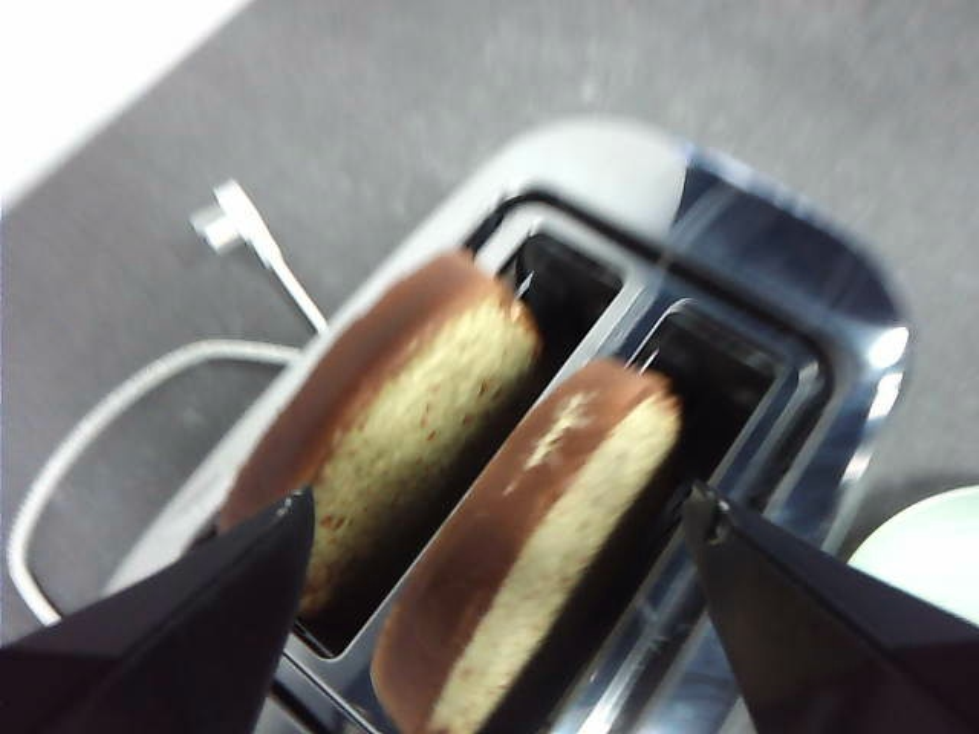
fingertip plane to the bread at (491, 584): 19mm.
